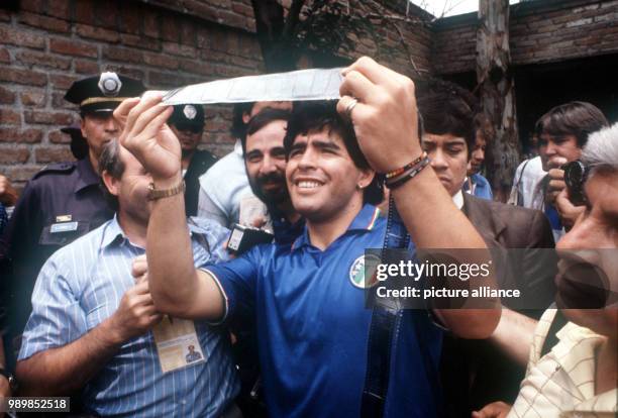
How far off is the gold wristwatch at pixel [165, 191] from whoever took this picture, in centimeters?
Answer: 128.2 centimeters
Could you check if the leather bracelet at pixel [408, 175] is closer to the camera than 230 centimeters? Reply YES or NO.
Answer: YES
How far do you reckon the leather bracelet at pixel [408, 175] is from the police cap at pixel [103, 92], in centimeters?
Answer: 130.2 centimeters
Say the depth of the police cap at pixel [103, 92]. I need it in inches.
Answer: 80.3 inches
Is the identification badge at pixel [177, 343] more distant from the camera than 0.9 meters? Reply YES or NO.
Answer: YES
